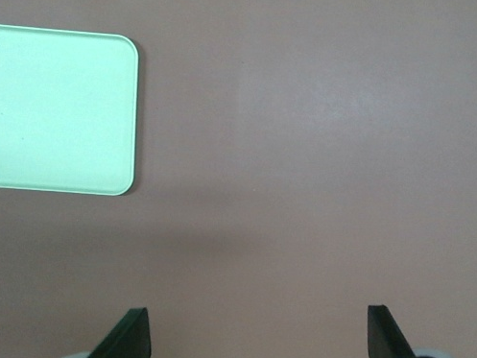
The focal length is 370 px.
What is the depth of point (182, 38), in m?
0.61
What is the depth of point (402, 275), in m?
0.66
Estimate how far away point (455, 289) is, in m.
0.67
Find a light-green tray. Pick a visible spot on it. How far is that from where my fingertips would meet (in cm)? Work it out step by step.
Where the fingertips would meet: at (259, 312), depth ~ 16.4 cm
Light-green tray: at (56, 89), depth ~ 61.3 cm
Ahead = object depth - fingertip depth = 61.3 - 16.4 = 44.9 cm
Right of the fingertips ~ -36.8 cm
Down from the fingertips ~ -20.5 cm
Straight-line distance = sqrt(ahead**2 + right**2 + down**2) = sqrt(44.9**2 + (-36.8)**2 + (-20.5)**2) = 61.6 cm
